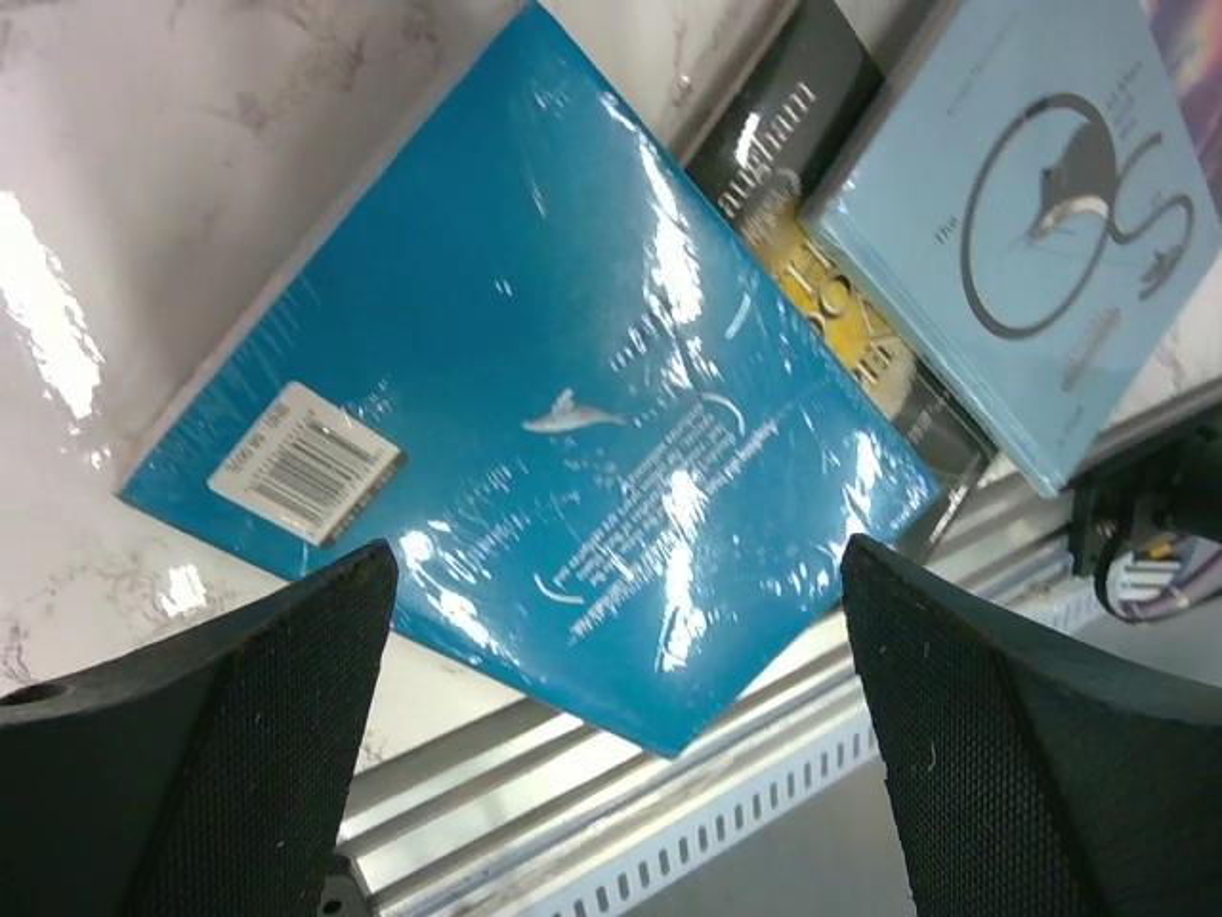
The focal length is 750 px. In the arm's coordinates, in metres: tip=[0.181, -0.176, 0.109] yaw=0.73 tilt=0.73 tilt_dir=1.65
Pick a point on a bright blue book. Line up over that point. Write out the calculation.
Bright blue book: at (531, 373)
Where the gripper would land: (500, 463)
Gap right in the image: about 0.009 m
Gap up in the image: about 0.025 m
Image right, in the arm's axes = (cos(yaw), sin(yaw)) = (cos(0.73), sin(0.73)) = (0.745, 0.667)
Image up, in the arm's axes = (-sin(yaw), cos(yaw)) = (-0.667, 0.745)
Move = gap right * image right + gap up * image up = 0.009 * (0.745, 0.667) + 0.025 * (-0.667, 0.745) = (-0.010, 0.025) m
Target = tip + move = (0.181, -0.176) + (-0.010, 0.025) = (0.171, -0.151) m
Length of the move = sqrt((-0.010)^2 + 0.025^2) = 0.027 m
Already lined up (within 0.02 m)? 0.027 >= 0.02, so no
